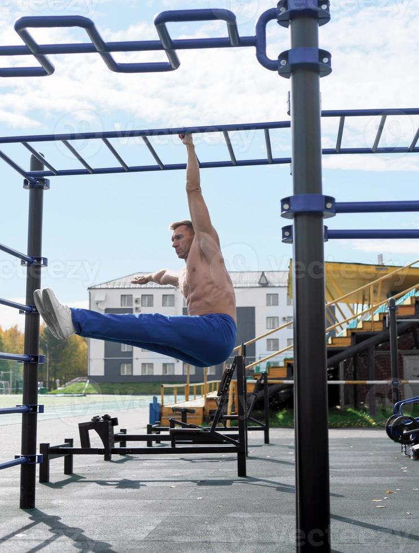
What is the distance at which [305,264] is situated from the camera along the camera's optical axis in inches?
76.9

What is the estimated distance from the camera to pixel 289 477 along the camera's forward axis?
18.6 ft

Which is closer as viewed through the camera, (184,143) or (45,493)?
(184,143)

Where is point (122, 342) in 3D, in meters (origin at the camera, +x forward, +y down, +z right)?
(3.26, 0.35, -0.45)

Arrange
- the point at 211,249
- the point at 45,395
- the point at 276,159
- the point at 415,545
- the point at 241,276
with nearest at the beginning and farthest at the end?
the point at 415,545 < the point at 211,249 < the point at 276,159 < the point at 45,395 < the point at 241,276

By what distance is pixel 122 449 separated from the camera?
5570 millimetres

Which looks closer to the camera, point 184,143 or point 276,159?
point 184,143

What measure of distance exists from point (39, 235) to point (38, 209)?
18cm

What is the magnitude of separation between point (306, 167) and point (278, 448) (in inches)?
268

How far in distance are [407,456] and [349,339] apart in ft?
17.7

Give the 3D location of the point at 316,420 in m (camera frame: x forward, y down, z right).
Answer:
(1.88, 0.43, 0.32)

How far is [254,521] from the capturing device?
3.80m

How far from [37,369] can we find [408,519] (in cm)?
256

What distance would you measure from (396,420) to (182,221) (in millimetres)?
3910

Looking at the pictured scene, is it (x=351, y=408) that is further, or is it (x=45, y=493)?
(x=351, y=408)

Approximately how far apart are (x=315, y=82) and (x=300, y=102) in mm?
93

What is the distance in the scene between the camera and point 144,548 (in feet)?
10.4

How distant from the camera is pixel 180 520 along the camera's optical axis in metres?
3.84

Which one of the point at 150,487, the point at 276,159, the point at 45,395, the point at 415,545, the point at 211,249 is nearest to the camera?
the point at 415,545

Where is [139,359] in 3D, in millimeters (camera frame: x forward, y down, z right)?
(48750, 6500, -5509)

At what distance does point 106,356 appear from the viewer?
48438mm

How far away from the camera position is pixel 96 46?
2471 mm

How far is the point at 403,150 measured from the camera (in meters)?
4.11
